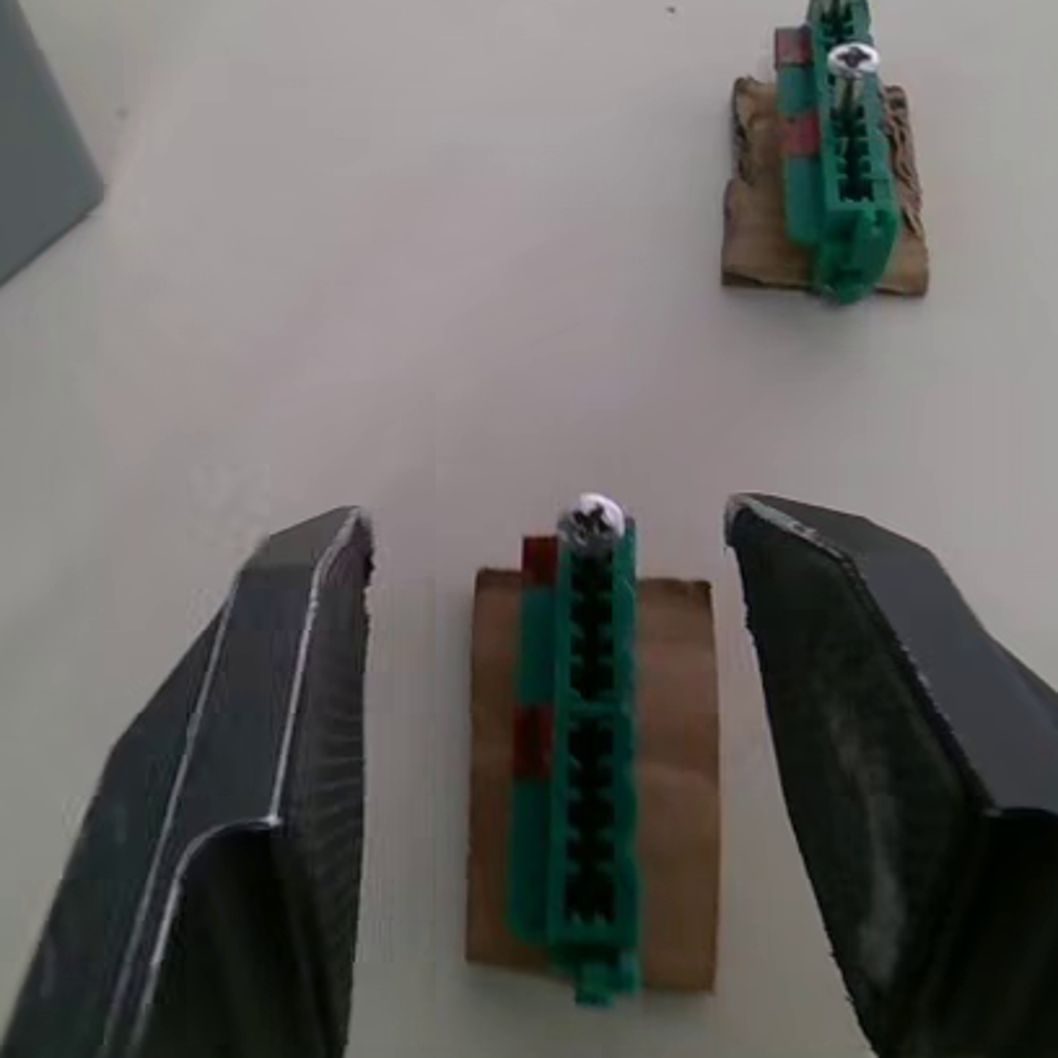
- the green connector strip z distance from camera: 10.5 centimeters
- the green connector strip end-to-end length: 4.8 centimeters
